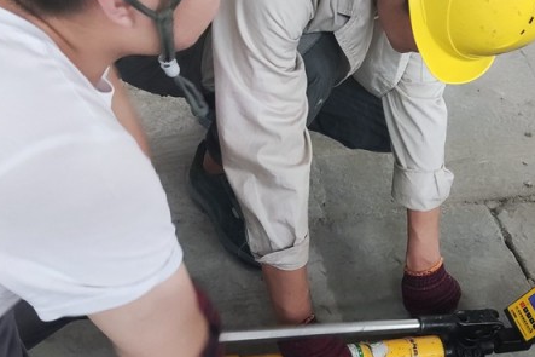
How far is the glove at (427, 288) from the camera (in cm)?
105.2
